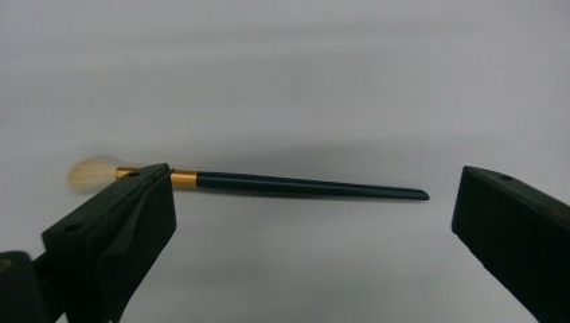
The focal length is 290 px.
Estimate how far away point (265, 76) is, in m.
0.148
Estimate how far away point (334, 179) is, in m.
0.143
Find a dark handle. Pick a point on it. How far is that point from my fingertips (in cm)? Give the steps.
Where the fingertips would meet: at (310, 181), depth: about 11.4 cm
Dark handle: at (226, 181), depth: about 13.5 cm
Forward = object depth - fingertip depth = 13.5 - 11.4 = 2.1 cm
Right of the fingertips: about -3.7 cm
Down from the fingertips: about 0.1 cm
Distance = sqrt(forward^2 + right^2 + down^2) = sqrt(2.1^2 + (-3.7)^2 + 0.1^2) = 4.3 cm
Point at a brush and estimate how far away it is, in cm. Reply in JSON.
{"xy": [93, 172], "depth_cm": 13.3}
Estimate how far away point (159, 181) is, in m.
0.081
